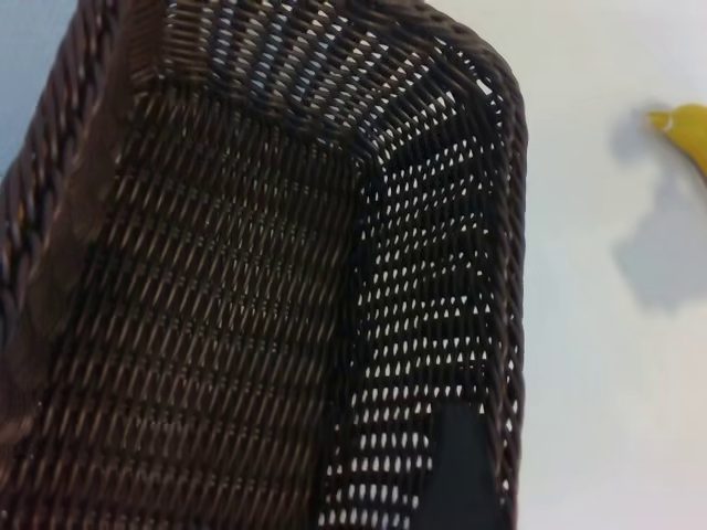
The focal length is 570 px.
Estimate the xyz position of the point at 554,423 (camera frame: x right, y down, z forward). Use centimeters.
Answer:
(10.7, 9.6, 31.7)

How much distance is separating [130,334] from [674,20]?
0.426 meters

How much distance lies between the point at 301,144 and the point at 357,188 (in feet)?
0.116

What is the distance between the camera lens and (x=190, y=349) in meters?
0.234

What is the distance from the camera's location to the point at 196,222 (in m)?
0.244

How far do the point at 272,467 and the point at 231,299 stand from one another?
73mm

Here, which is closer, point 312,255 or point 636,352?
point 312,255

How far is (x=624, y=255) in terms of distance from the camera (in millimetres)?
379

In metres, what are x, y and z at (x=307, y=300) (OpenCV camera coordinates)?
(-0.025, 0.024, 0.267)

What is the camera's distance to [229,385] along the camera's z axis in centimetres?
23.9

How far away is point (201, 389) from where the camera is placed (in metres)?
0.233

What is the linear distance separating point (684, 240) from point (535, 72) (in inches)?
6.82

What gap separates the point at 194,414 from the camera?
230 mm

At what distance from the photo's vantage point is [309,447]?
0.252 metres

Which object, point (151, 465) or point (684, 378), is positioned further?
point (684, 378)

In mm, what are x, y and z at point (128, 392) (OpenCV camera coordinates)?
(-88, 54, 218)

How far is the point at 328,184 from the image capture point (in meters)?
0.282

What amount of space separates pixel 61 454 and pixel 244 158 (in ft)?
0.454

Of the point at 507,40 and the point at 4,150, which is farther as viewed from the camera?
the point at 507,40

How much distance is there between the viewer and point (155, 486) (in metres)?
0.217

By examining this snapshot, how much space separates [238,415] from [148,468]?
3.9 centimetres
